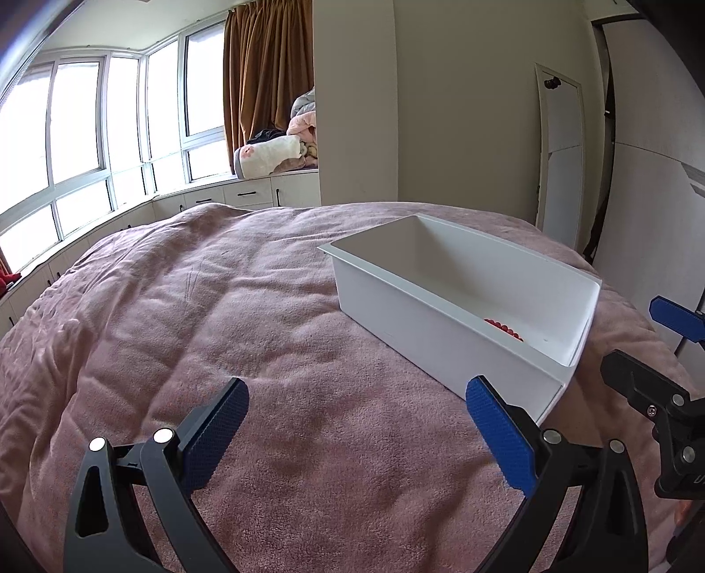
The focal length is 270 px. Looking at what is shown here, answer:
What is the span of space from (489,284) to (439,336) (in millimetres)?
162

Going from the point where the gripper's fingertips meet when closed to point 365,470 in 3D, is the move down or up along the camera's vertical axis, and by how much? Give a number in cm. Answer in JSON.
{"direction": "down", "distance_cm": 9.2}

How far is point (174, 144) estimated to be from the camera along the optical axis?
1.819 metres

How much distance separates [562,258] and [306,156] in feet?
4.949

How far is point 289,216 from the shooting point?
2.333ft

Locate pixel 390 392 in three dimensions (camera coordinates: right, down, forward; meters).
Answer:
(0.033, 0.082, 0.241)

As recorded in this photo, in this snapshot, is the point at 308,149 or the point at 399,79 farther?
the point at 308,149

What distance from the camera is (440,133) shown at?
1073 millimetres

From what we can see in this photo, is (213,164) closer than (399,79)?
No

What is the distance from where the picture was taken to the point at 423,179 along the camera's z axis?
3.953 ft

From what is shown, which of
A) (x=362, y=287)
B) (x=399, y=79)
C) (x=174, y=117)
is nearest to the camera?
(x=362, y=287)

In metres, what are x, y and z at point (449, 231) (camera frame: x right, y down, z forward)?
(0.128, -0.100, 0.346)

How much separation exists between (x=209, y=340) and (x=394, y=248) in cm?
28.1

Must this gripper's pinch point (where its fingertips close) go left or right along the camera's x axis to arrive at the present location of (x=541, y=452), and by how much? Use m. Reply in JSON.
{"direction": "right", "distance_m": 0.056}

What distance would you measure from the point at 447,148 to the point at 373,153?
1.224 ft

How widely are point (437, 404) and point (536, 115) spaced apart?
5.250ft

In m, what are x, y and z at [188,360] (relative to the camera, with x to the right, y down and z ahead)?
(-0.198, 0.066, 0.272)

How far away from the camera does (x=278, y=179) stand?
1.476 m

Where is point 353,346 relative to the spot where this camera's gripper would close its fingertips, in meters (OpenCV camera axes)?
(-0.002, 0.012, 0.167)

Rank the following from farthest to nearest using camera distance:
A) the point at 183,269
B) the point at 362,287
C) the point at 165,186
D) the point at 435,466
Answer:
1. the point at 165,186
2. the point at 183,269
3. the point at 362,287
4. the point at 435,466

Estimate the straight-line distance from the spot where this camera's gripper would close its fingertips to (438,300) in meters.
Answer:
0.103

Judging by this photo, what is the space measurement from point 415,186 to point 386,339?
114.7cm

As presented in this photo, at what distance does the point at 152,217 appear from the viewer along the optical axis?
5.146 ft

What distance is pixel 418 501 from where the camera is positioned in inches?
6.03

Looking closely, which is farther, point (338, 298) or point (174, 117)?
point (174, 117)

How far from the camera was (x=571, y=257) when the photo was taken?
0.427m

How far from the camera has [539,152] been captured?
1.052 meters
